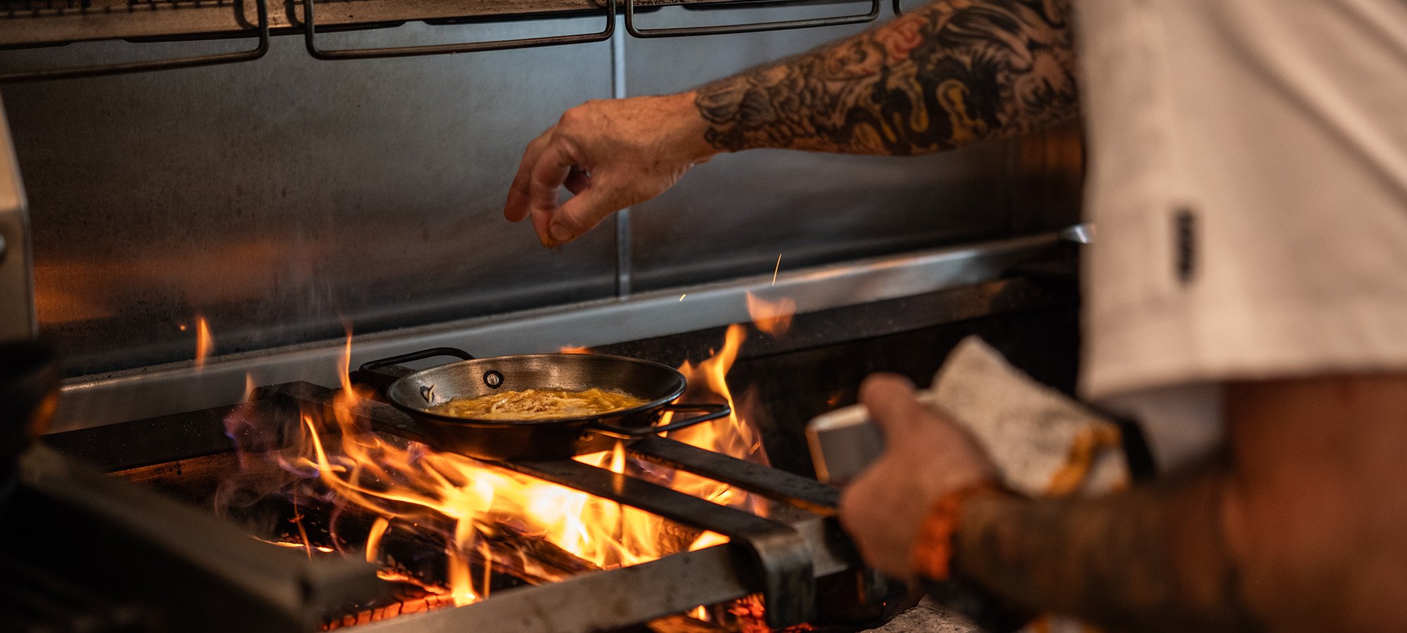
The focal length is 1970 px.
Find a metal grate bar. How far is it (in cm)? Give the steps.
Pixel: (730, 522)
Opposite edges: (502, 463), (815, 584)
Size in pixels = sqrt((815 - 502)**2 + (584 - 463)**2) = 336 px
True size ~ 24.4 cm
Depth = focal length * true size / size in pixels = 1970 * 24.4 / 336 = 143.1 cm
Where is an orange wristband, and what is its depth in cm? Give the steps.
Pixel: (944, 530)
Opposite edges: (919, 574), (981, 480)
Size in pixels = sqrt((981 - 919)**2 + (574 - 480)**2) = 113 px
True size ~ 7.2 cm
Depth = focal length * true size / size in pixels = 1970 * 7.2 / 113 = 125.5 cm
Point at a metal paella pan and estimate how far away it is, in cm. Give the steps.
Pixel: (535, 378)
Opposite edges: (360, 373), (729, 409)
Size in pixels = sqrt((729 - 360)**2 + (409 - 373)**2) = 371 px
True size ~ 31.5 cm
Depth = focal length * true size / size in pixels = 1970 * 31.5 / 371 = 167.3 cm
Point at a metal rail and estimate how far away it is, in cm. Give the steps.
Pixel: (553, 325)
Opposite edges: (60, 402), (1059, 240)
Size in pixels = sqrt((1059 - 60)**2 + (402 - 240)**2) = 1012 px
True size ~ 111.7 cm
Depth = focal length * true size / size in pixels = 1970 * 111.7 / 1012 = 217.4 cm
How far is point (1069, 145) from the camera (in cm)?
263.3
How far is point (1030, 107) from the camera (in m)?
1.535
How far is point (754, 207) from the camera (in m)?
2.343
